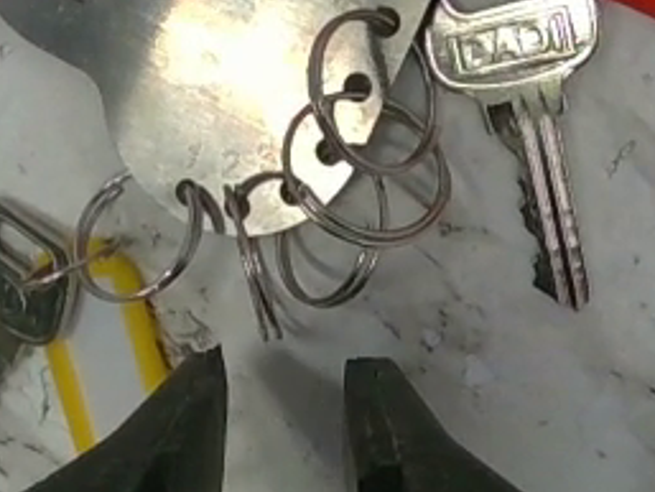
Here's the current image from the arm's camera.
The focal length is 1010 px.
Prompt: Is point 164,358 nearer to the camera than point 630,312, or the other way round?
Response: point 630,312

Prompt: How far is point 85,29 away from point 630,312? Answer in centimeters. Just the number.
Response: 9.3

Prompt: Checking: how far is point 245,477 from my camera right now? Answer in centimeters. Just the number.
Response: 16.8

